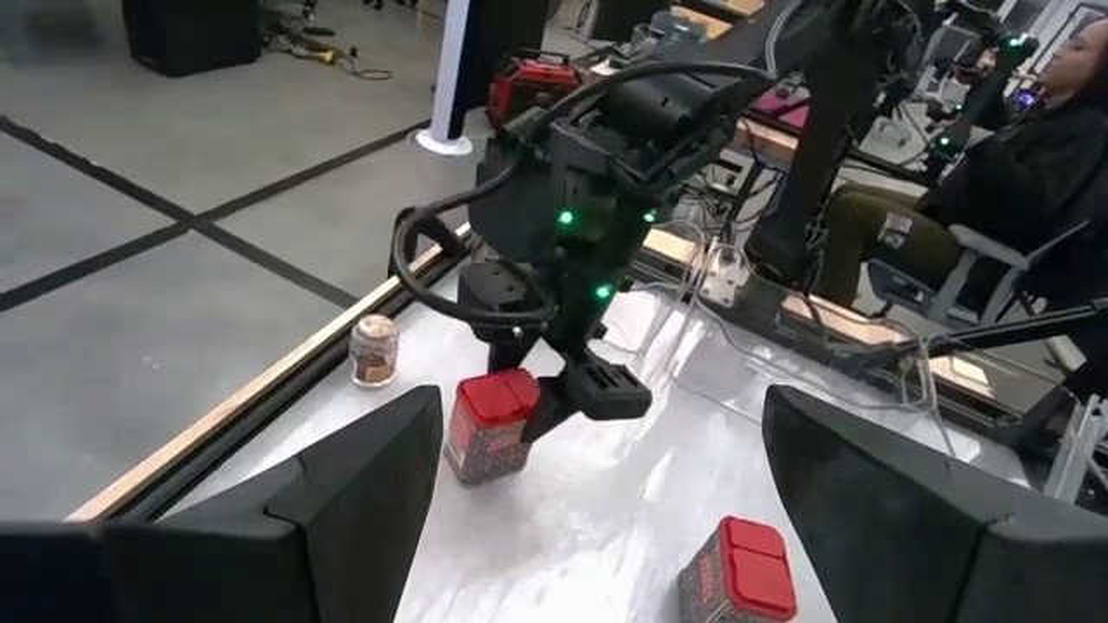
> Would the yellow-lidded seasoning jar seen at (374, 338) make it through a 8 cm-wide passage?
yes
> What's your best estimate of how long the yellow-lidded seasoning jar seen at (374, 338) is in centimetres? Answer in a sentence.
I'd put the yellow-lidded seasoning jar seen at (374, 338) at 6.6 cm.
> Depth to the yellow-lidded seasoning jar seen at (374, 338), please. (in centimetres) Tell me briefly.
Approximately 48.0 cm.
